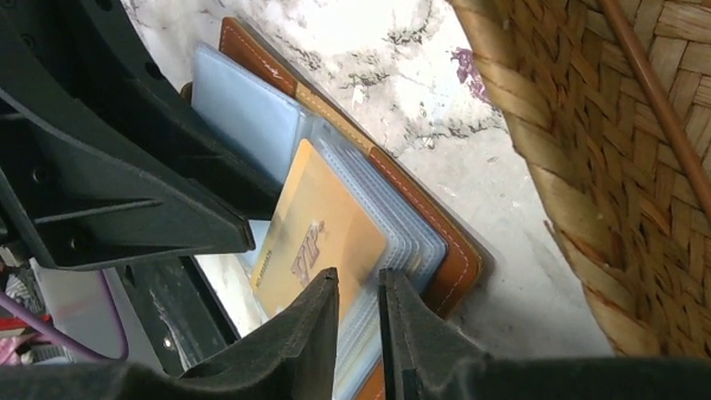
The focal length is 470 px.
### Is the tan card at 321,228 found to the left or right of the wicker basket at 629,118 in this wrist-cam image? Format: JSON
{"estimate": "left"}

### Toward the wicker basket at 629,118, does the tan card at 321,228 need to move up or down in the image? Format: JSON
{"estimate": "up"}

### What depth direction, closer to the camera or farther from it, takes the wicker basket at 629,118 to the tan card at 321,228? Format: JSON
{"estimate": "farther"}

